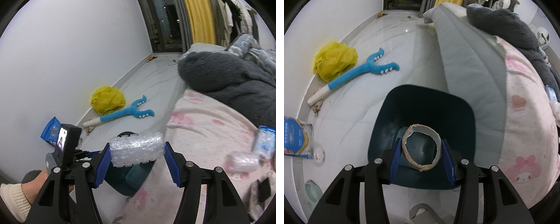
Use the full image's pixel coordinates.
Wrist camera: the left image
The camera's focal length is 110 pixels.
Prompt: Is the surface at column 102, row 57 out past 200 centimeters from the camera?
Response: no

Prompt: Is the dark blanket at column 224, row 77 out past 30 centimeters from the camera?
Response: no

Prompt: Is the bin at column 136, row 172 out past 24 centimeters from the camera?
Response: yes

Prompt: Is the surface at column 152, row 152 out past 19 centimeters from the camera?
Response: no

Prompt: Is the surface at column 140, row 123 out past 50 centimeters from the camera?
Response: yes

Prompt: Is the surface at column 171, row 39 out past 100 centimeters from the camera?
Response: yes

